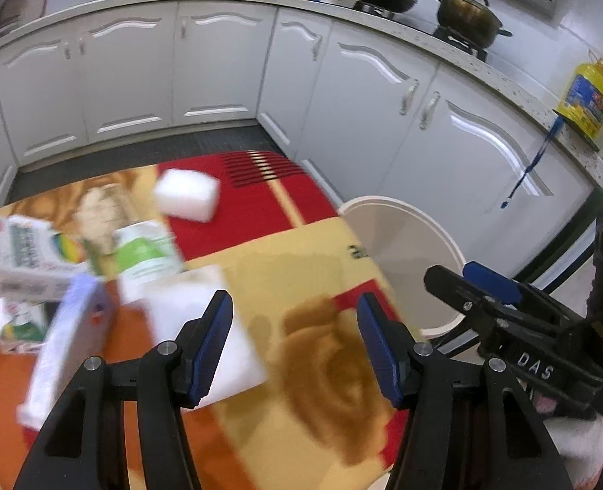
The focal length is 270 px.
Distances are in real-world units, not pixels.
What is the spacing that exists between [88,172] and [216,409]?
125.4cm

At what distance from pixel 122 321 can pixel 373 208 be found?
16.80 inches

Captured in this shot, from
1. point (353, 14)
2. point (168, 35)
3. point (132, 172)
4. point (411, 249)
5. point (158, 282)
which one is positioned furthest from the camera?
point (168, 35)

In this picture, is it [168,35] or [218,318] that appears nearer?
[218,318]

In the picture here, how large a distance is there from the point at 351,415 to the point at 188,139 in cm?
135.3

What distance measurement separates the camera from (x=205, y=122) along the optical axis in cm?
122.6

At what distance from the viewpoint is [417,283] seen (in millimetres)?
525

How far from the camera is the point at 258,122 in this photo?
1398 mm

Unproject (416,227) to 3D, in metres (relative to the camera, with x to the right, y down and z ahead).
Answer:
(0.225, -0.033, 0.488)

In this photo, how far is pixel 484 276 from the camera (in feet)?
0.611

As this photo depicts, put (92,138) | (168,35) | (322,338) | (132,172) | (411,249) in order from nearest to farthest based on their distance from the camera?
(322,338)
(132,172)
(411,249)
(168,35)
(92,138)

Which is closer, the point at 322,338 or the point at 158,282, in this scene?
the point at 158,282

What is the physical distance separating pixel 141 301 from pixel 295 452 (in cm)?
15.8

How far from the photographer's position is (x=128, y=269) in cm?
17.6

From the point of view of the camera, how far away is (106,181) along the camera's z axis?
250 mm

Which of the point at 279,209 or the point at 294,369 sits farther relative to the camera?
the point at 279,209

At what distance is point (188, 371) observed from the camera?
0.070 metres

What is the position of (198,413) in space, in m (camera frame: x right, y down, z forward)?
(-0.070, 0.118, 0.148)

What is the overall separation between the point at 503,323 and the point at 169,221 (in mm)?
279

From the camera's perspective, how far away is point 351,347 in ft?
0.686

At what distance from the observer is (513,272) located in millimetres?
457

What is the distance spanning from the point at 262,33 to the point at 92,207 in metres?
1.241

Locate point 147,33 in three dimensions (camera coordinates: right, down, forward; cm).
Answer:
(-63.4, -87.1, 70.2)
